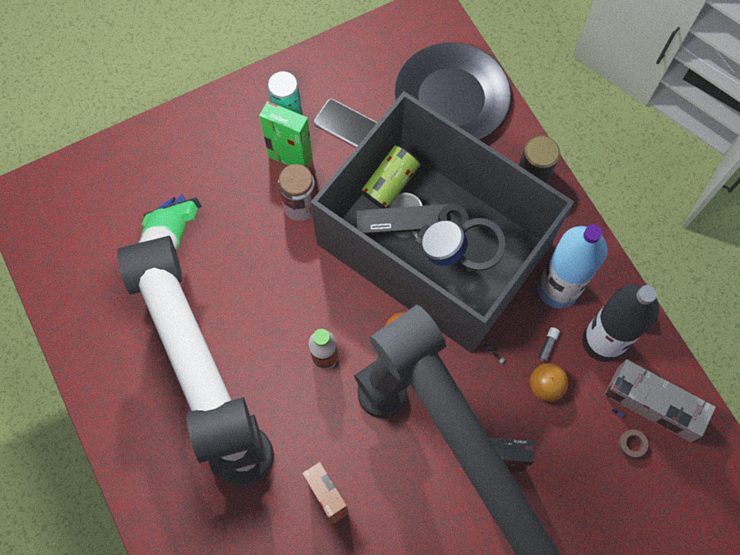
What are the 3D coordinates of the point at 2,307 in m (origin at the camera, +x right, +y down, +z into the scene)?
(-1.145, 0.093, 2.830)

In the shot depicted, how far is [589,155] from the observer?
300.9 cm

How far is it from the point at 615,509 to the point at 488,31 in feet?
6.33

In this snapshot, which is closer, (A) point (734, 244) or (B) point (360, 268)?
(B) point (360, 268)

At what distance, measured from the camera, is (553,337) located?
1841 millimetres

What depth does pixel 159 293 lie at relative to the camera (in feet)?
5.18

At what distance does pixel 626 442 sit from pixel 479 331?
37.5cm

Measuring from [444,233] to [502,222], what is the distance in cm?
25.8

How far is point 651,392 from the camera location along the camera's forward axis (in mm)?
1755

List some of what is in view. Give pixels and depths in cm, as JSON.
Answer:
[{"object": "bottle", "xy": [323, 349], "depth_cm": 172.1}, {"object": "can", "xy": [284, 91], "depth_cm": 191.1}]

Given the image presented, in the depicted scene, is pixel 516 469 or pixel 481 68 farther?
pixel 481 68

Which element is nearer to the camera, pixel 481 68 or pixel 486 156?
pixel 486 156

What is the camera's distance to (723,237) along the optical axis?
9.562ft

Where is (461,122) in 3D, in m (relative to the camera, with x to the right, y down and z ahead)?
(0.203, -0.344, 2.021)

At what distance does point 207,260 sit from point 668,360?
3.196 ft

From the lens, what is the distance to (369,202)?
1958mm

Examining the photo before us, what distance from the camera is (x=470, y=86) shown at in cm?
205.1

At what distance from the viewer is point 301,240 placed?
1.93m
